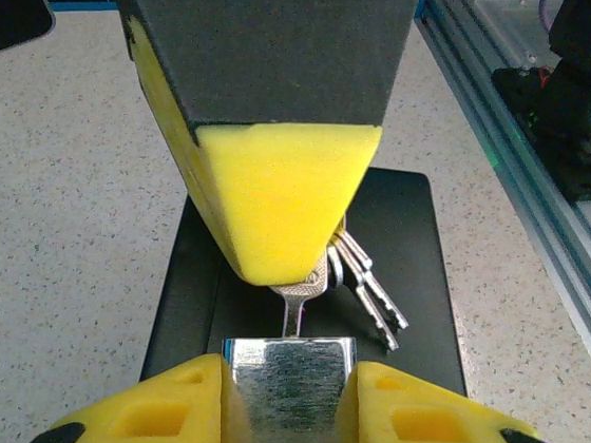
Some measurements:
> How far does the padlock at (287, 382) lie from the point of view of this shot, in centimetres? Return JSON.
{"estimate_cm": 8.4}
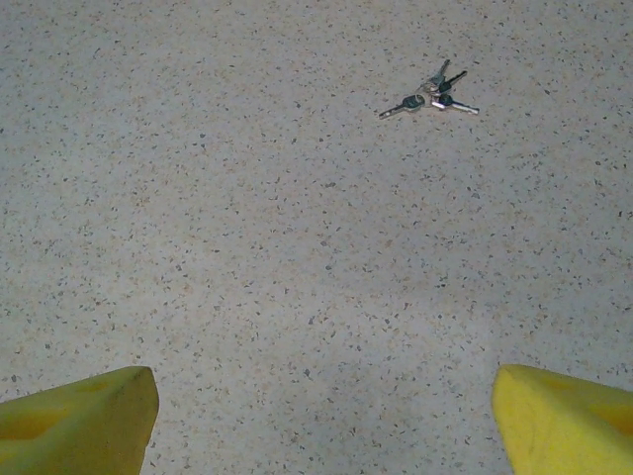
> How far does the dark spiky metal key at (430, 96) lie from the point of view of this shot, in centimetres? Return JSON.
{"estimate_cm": 29.7}
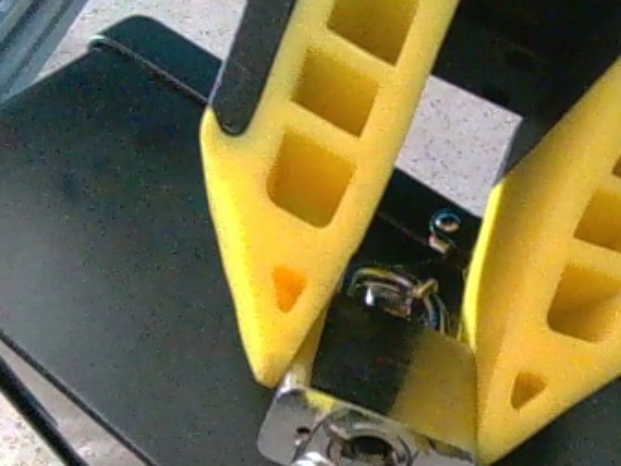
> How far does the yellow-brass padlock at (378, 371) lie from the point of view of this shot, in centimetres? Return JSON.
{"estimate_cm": 10.5}
